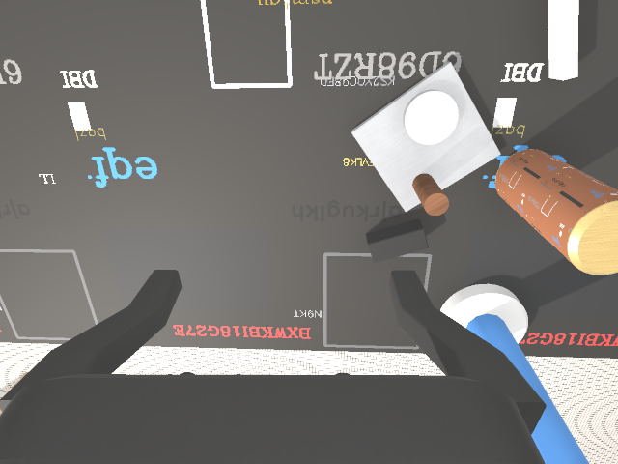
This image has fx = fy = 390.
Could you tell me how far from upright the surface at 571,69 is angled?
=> 90°
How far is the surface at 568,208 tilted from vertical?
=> 0°
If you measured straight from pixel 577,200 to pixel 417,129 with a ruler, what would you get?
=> 5.2 inches
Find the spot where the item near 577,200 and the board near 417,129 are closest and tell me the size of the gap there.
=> 0.4 inches
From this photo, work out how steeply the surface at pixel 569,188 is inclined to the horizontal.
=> 90°
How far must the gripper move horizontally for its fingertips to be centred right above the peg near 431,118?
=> 4.1 inches
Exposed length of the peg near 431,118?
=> 0.4 inches
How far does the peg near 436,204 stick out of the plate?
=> 2.1 inches
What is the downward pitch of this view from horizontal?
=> 64°
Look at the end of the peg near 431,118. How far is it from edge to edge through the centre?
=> 1.8 inches
